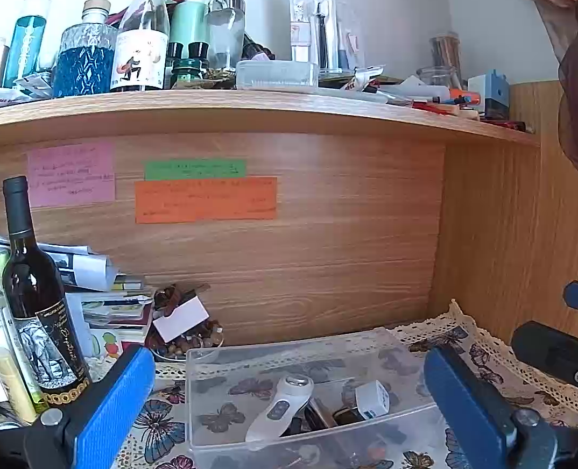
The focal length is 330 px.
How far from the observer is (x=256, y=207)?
1.602 feet

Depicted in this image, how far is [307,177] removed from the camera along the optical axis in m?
0.50

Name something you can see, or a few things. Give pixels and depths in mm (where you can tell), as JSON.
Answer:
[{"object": "clear plastic box", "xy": [204, 406]}, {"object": "dark wine bottle", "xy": [40, 304], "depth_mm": 248}, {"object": "white plug adapter", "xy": [372, 400], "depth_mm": 326}, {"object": "crowded shelf", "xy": [209, 113]}]

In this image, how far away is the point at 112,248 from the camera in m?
0.44

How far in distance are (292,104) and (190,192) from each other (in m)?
0.25

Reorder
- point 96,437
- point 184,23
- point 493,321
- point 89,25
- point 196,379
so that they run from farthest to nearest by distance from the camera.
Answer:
point 493,321, point 196,379, point 184,23, point 89,25, point 96,437

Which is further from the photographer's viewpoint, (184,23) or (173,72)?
(184,23)

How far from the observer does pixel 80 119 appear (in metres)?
0.23

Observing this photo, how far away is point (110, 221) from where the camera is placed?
429mm

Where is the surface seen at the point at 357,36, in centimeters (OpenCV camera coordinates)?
(10.4, -30.4, 43.5)

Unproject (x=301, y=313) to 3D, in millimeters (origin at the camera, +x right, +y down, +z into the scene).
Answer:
(21, 132, 545)

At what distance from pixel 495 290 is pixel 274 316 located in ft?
1.20

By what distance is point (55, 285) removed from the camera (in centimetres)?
26.9

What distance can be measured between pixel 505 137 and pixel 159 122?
0.40 meters

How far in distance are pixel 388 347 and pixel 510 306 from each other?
209 millimetres

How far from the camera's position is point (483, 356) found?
1.457 ft

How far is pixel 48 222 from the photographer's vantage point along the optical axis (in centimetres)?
39.7

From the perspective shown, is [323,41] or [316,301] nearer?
[323,41]
